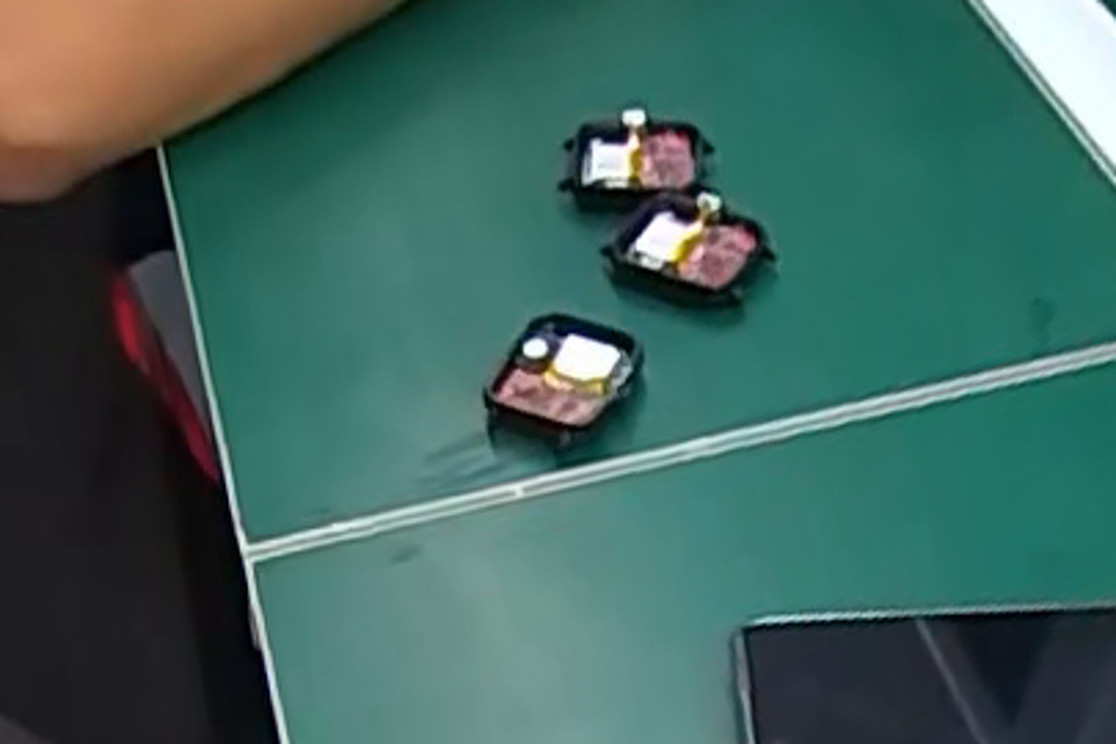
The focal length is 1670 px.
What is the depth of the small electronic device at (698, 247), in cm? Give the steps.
Edges: (604, 254), (774, 254)
True size ≈ 5.2 cm
Apparent size = 774 − 604 = 170 px
Distance = focal length × true size ÷ apparent size = 1670 × 5.2 ÷ 170 = 51.1 cm
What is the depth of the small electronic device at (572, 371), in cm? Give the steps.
Edges: (486, 386), (635, 386)
True size ≈ 4.3 cm
Apparent size = 635 − 486 = 149 px
Distance = focal length × true size ÷ apparent size = 1670 × 4.3 ÷ 149 = 48.2 cm
